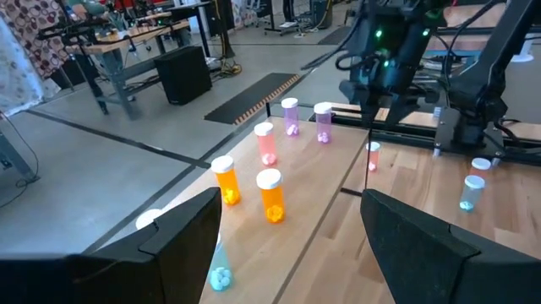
The camera depth at the spot at pixel <489, 155> is 56.0 centimetres.
The spot at pixel <433, 275> appears at a camera distance of 6.8 centimetres.
The distance between the lens and the spot at pixel <103, 121> is 327.7 centimetres.
The z-distance from the camera to the spot at pixel <288, 196> is 35.1 centimetres.
